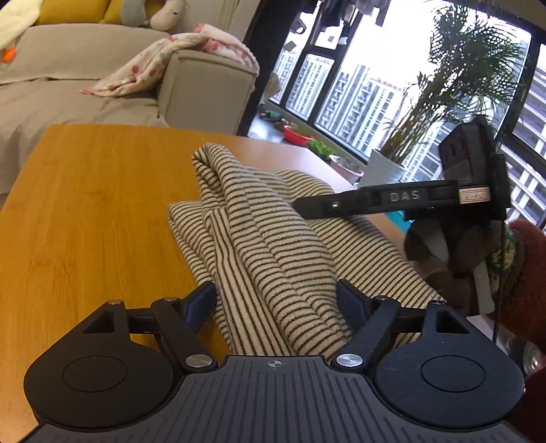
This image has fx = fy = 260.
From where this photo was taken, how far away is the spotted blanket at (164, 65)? 24.5 inches
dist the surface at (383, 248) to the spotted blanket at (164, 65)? 31.4 inches
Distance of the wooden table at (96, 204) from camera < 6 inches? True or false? false
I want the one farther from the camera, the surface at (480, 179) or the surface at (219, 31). the surface at (219, 31)
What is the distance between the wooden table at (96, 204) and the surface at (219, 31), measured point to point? 37.8 inches
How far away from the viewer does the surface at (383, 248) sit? 6.7 inches
